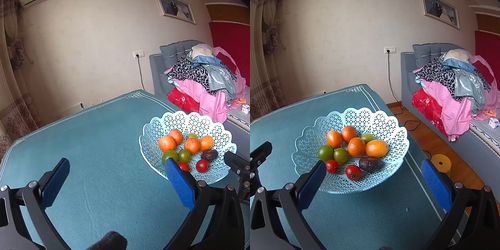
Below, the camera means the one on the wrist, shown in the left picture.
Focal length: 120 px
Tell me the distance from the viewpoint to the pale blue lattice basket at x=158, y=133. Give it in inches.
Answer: 11.3 in
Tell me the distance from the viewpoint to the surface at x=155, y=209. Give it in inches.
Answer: 6.6 in
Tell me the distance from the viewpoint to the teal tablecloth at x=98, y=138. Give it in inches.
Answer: 14.0 in
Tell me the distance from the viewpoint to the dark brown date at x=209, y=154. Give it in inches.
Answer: 7.6 in
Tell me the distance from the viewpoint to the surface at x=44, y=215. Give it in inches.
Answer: 1.4 in
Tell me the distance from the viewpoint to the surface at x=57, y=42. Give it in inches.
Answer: 38.4 in
